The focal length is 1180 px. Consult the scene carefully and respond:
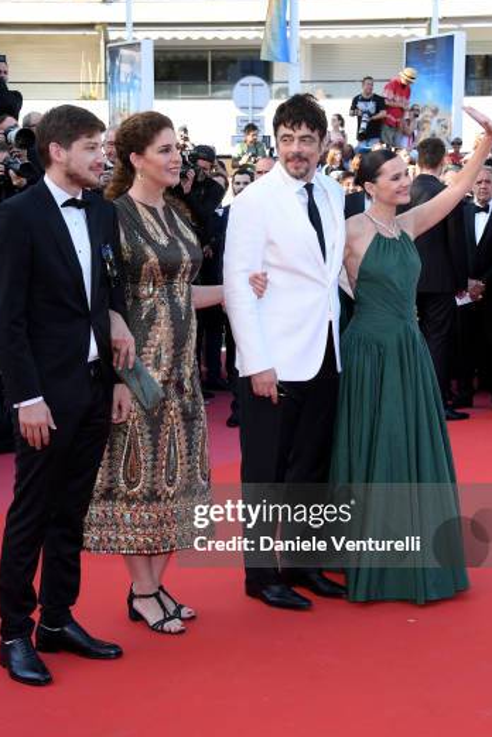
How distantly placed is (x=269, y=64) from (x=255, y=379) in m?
23.3

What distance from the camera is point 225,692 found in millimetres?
3819

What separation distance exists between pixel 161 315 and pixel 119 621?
1210mm

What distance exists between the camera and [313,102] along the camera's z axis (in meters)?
4.50

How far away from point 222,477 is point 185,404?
2.50 m

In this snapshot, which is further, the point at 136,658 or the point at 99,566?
the point at 99,566

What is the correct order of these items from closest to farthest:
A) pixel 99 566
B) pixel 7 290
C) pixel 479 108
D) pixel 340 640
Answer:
pixel 7 290, pixel 340 640, pixel 99 566, pixel 479 108

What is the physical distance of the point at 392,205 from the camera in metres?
4.83

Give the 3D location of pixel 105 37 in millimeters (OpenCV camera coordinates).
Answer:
(-3307, -7793, 27703)

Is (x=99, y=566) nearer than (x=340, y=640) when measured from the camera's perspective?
No

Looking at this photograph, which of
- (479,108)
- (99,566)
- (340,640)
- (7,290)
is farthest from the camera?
(479,108)

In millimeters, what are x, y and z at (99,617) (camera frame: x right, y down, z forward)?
(-564, 961, 4516)

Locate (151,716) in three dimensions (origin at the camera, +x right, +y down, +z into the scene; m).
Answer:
(-0.29, 1.08, 3.62)

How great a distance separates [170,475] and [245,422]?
50 centimetres

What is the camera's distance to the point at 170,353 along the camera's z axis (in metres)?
4.20

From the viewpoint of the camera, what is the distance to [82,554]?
527 centimetres

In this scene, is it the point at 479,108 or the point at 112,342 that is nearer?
the point at 112,342

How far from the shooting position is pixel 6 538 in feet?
12.6

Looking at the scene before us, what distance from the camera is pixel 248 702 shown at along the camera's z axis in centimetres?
373

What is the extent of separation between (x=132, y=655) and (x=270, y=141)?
14445 millimetres

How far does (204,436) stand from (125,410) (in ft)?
1.46

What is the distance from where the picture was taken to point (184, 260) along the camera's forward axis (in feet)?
13.8

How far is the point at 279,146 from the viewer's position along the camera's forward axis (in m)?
4.51
